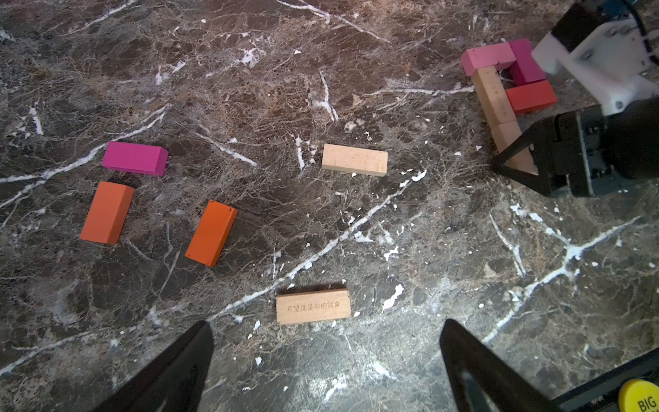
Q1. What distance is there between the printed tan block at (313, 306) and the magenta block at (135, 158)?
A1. 24.8cm

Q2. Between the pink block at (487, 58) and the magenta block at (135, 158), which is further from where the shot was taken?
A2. the pink block

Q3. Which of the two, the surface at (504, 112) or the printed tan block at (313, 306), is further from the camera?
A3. the surface at (504, 112)

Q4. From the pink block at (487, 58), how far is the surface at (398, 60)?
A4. 11.3cm

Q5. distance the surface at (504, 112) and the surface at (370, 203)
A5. 20.0cm

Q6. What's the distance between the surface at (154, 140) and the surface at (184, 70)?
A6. 9.5cm

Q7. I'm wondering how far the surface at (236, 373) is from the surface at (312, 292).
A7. 10.6cm

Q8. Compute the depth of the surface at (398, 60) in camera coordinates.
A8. 31.5cm

